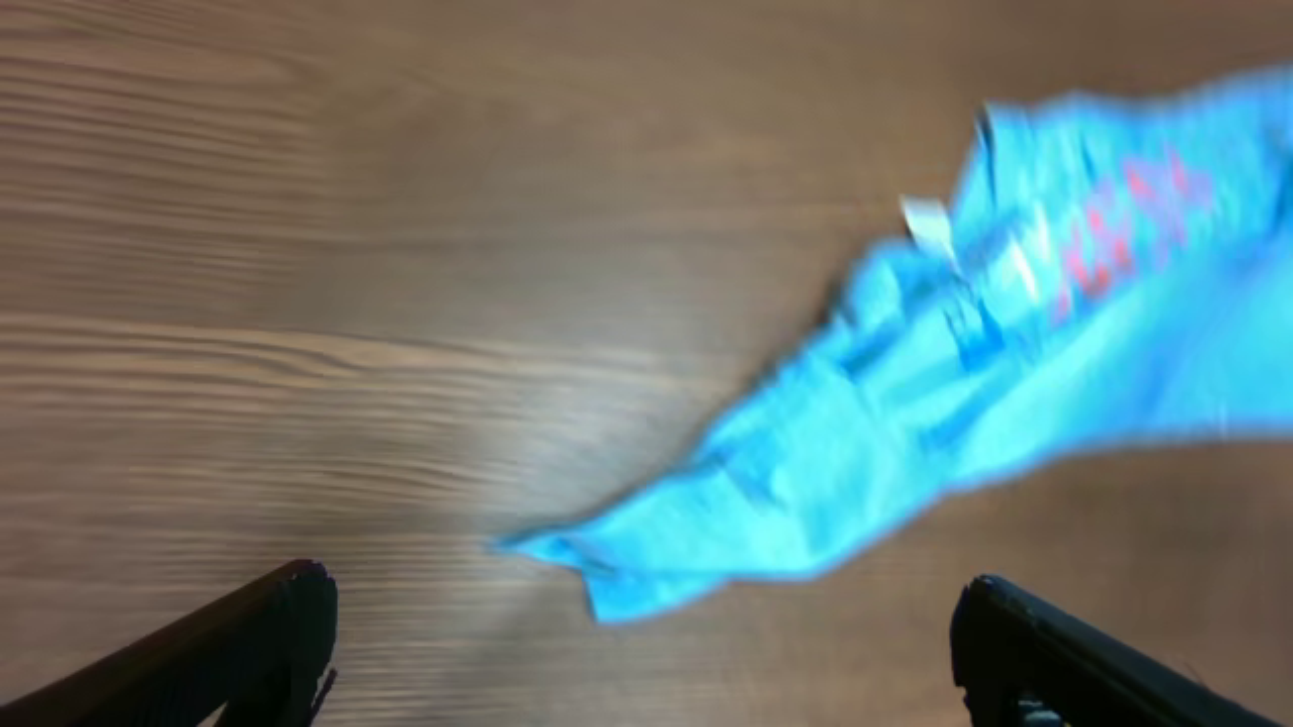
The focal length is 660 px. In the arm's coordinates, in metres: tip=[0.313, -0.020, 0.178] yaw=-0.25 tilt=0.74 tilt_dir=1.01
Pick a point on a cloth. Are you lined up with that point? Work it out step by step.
Cloth: at (1065, 332)
Where the gripper would land if lowered straight down: (520, 547)
Error right in the image: about 0.300 m
Error up in the image: about 0.119 m
Image right, in the arm's axes = (cos(yaw), sin(yaw)) = (cos(-0.25), sin(-0.25)) = (0.969, -0.247)
Image up, in the arm's axes = (-sin(yaw), cos(yaw)) = (0.247, 0.969)
Move = error right * image right + error up * image up = 0.300 * (0.969, -0.247) + 0.119 * (0.247, 0.969) = (0.320, 0.041) m
New position = tip + move = (0.313, -0.020) + (0.320, 0.041) = (0.633, 0.021) m
Distance to move = sqrt(0.320^2 + 0.041^2) = 0.323 m
Lined up (within 0.02 m)? 0.323 >= 0.02, so no
